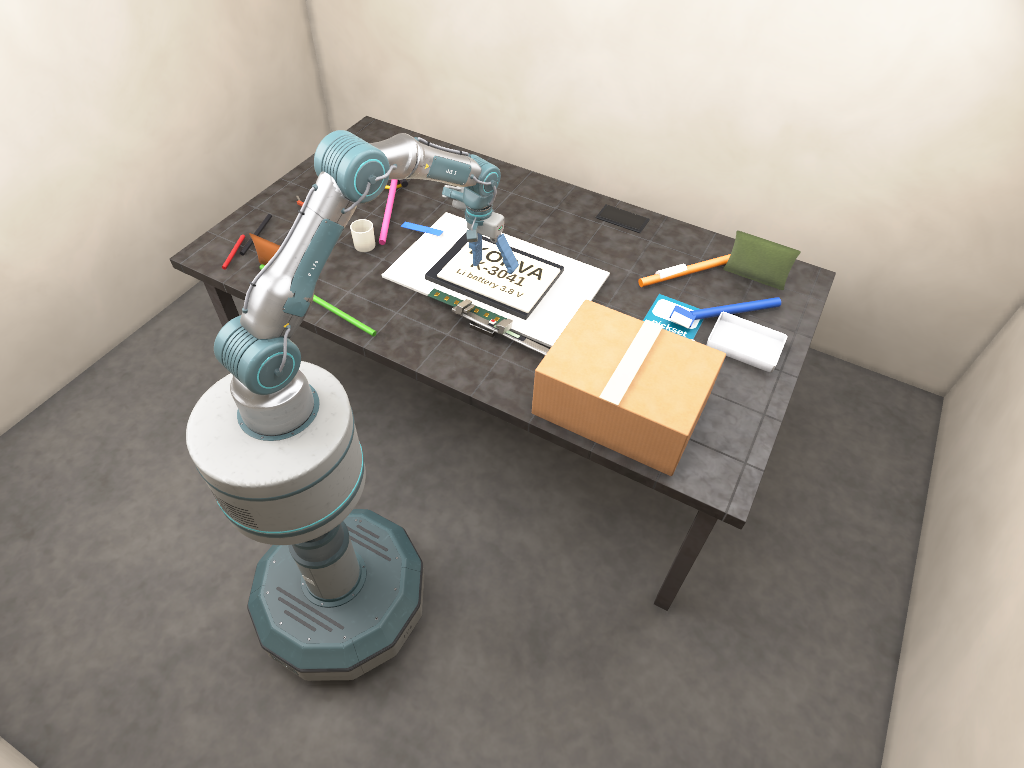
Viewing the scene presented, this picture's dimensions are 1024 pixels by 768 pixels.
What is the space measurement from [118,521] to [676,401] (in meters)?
1.99

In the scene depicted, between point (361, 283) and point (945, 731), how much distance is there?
6.590 ft

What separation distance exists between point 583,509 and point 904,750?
1160mm

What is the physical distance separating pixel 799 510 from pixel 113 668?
2357 mm

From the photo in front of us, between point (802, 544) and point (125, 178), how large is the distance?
9.530 feet

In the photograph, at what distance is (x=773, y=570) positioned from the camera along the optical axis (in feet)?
7.64

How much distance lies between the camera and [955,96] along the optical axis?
2107 mm

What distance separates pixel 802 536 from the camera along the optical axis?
7.925 feet

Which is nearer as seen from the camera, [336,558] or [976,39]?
[336,558]

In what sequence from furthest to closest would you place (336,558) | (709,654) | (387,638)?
1. (709,654)
2. (387,638)
3. (336,558)

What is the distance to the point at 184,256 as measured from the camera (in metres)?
2.17

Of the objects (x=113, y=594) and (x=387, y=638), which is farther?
(x=113, y=594)

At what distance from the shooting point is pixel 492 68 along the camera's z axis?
2.84 metres

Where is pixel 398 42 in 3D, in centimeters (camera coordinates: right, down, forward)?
(-50.4, -151.6, 298.6)

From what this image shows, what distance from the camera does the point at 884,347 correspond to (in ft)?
9.29

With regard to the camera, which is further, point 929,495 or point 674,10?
point 929,495

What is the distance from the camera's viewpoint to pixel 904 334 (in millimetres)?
2744

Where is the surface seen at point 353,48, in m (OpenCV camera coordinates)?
(-0.738, -1.562, 3.131)

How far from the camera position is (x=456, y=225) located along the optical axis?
2.29 m

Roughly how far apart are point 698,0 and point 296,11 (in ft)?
6.01

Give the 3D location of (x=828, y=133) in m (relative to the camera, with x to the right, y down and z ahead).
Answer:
(1.113, -0.881, 2.364)

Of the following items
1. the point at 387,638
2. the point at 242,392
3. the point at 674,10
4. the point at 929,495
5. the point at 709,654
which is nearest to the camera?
the point at 242,392

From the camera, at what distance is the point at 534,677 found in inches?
81.91
